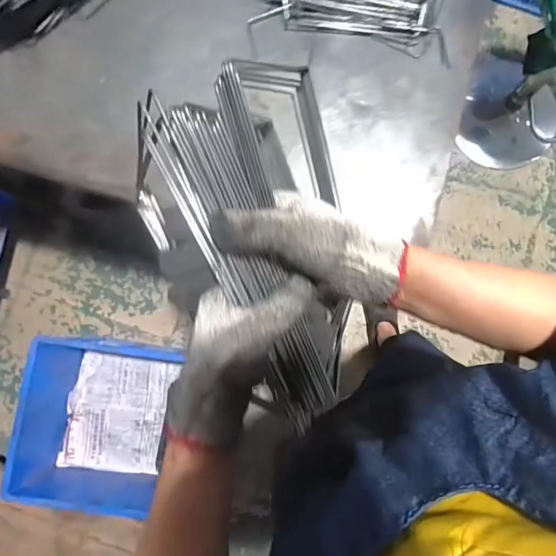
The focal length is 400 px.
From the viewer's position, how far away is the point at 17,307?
4.516 ft

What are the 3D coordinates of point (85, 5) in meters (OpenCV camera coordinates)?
(-0.277, -0.400, 0.653)

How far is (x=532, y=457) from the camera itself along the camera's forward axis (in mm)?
197

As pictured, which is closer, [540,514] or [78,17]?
[540,514]

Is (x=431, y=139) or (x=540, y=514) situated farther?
(x=431, y=139)

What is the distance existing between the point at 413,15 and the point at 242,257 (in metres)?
0.531

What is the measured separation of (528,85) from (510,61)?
8.01 inches

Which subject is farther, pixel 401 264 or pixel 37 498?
pixel 37 498

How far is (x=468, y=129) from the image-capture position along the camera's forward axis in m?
1.265

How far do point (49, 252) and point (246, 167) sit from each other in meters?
1.309

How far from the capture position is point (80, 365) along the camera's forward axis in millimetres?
1316

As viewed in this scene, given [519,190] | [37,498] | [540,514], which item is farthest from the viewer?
[519,190]

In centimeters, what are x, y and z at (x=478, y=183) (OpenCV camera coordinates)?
(65.1, -30.2, 124.7)

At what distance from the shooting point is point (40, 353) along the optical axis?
3.678 ft

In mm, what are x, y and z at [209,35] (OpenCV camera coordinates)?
(-95, -354, 626)

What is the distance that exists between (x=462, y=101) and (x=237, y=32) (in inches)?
13.87

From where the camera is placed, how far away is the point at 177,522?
28.7 centimetres

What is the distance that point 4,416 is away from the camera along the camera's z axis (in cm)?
132.9

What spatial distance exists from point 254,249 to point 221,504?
19.5 centimetres

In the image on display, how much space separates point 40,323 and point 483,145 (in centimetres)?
153.0

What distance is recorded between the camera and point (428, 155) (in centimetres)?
58.4

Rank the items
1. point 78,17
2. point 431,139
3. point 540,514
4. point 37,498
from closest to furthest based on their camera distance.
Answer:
point 540,514 → point 431,139 → point 78,17 → point 37,498

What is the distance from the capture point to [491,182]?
4.211 ft
